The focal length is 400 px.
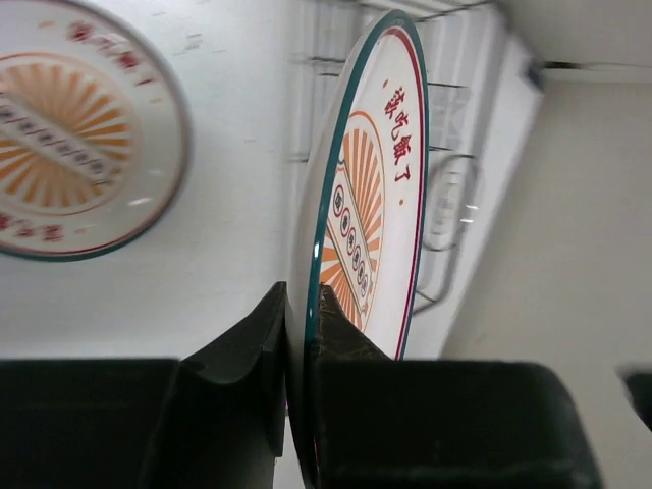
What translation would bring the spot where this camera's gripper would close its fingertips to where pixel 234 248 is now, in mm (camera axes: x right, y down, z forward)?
(-92, -17, 319)

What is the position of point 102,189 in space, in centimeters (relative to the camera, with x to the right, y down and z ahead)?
(-19.0, -5.1, 35.0)

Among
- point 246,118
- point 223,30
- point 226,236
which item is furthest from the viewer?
point 226,236

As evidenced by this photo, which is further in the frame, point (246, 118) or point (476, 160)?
point (476, 160)

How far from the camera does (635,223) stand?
0.767m

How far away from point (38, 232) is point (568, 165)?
95.0 centimetres

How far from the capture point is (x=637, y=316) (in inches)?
29.73

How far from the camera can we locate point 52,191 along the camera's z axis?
325 millimetres

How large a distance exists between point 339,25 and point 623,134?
676 millimetres

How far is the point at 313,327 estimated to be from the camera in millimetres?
97

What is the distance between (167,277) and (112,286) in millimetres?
55

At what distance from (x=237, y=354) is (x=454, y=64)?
66.0 cm

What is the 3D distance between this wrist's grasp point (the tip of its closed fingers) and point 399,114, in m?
0.108

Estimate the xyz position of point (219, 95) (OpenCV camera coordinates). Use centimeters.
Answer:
(-9.8, -15.2, 39.4)

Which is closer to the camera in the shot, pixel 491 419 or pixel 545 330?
pixel 491 419

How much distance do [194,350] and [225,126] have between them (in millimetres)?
265

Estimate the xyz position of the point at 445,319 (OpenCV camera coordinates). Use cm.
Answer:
(29.2, 16.3, 91.6)

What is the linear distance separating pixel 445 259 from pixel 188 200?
567mm

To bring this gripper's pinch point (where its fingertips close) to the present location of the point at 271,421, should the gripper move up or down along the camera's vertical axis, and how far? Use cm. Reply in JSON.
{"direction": "down", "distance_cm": 1.8}

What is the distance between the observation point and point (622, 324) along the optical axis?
769 millimetres

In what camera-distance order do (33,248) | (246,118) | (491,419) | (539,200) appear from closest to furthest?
(491,419)
(33,248)
(246,118)
(539,200)

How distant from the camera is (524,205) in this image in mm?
911

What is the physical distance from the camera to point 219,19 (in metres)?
0.370

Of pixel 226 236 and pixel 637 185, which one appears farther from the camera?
pixel 637 185

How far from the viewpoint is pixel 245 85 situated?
407mm

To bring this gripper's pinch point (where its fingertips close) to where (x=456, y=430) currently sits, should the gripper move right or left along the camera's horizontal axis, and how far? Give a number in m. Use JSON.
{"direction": "right", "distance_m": 0.016}

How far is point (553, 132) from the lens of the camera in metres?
0.881
